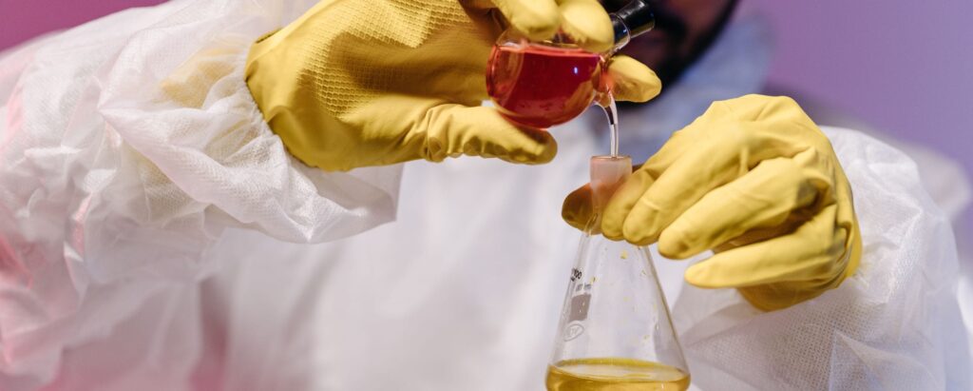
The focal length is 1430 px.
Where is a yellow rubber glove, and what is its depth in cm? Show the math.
Position in the image: (743, 204)
Opposite edges: (574, 192), (857, 224)
Span in the image = √((857 - 574)² + (224 - 192)²) = 285 px
Real span ≈ 15.0 cm
Distance = focal length · real span / span in the image = 1430 · 15.0 / 285 = 75.3 cm
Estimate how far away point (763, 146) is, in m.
0.769
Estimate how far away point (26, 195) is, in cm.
83.4
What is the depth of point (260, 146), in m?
0.843
